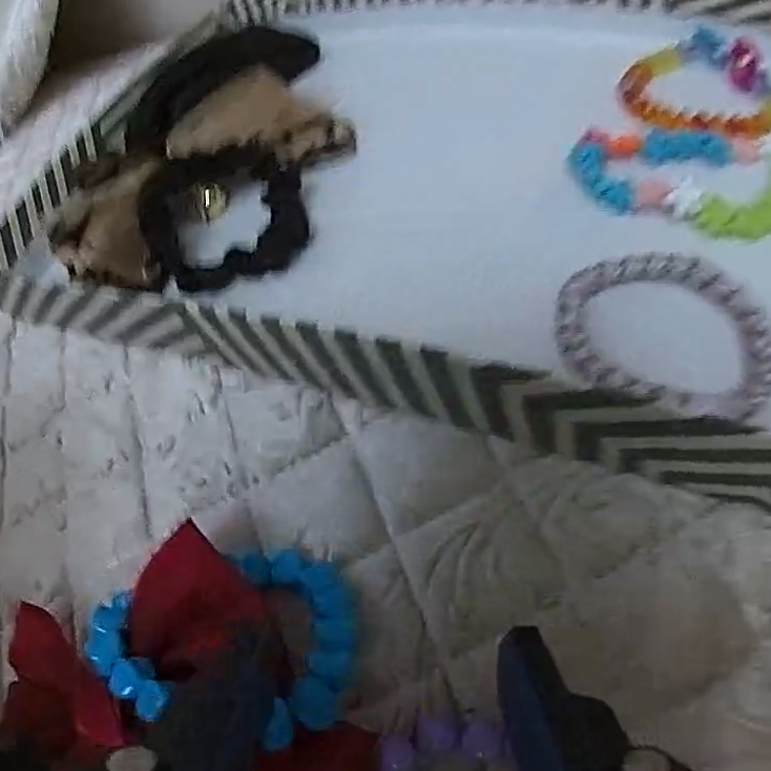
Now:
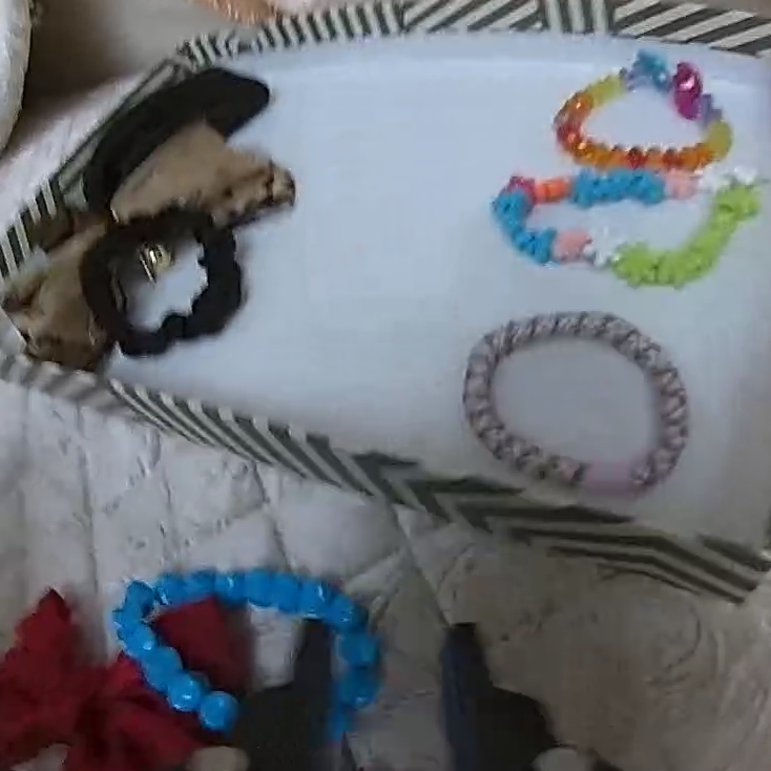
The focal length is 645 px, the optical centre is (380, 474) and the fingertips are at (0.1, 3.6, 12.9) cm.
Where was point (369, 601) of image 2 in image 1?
[465, 533]
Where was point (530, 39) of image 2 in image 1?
[586, 11]
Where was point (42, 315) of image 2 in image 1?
[90, 249]
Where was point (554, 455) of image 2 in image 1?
[655, 385]
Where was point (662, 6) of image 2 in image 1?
out of view
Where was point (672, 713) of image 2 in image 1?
out of view
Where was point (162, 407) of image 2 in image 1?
[242, 327]
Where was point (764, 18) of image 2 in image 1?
out of view
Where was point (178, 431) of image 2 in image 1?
[248, 361]
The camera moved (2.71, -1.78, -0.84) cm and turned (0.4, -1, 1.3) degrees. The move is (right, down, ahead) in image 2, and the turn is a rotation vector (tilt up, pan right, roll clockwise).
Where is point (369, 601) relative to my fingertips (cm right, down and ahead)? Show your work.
In image 1: (465, 533)
Lens distortion: small
Without the rotation = (465, 533) rotated by (-0.4, 1, -1.3) degrees = (478, 536)
Disparity in x = 478 - 369 = 109 px
Pixels from centre = 478 - 380 = 98 px
Depth = (focal length * move right - pixels from centre * move ahead) / disparity = (645 * 2.71 - 98 * (-0.84)) / 109 = (1747.95 - (-82.32)) / 109 = 1830.27 / 109 = 16.8 cm
Right of the camera = (x - centre x) * depth / focal length = (369 - 380) * 16.8 / 645 = -0.3 cm
Down from the camera = (y - centre y) * depth / focal length = (601 - 474) * 16.8 / 645 = 3.3 cm
Offset = (right, down, depth) - fingertips = (-0.3, 3.3, 16.8) - (0.1, 3.6, 12.9) = (-0.4, -0.3, 3.9) cm
Between the fingers? no
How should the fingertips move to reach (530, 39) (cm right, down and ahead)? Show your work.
In image 1: (586, 11)
Lens distortion: too large to triangulate
Estimated depth ~ 23.7 cm
Right of the camera ~ 6.8 cm
Down from the camera ~ -19.7 cm
Offset = (right, down, depth) - fingertips = (6.8, -19.7, 23.7) - (0.1, 3.6, 12.9) = (6.7, -23.3, 10.8) cm
Between the fingers? no
